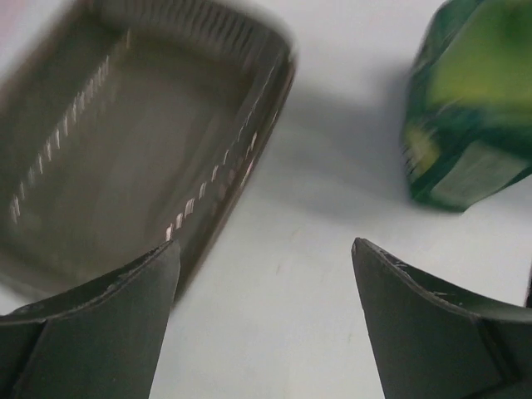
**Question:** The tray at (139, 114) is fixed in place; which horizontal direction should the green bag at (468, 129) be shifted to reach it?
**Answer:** Left.

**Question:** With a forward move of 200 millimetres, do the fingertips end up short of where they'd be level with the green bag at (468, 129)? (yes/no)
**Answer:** No.

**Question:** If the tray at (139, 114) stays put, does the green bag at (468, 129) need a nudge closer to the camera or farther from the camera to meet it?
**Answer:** Farther.

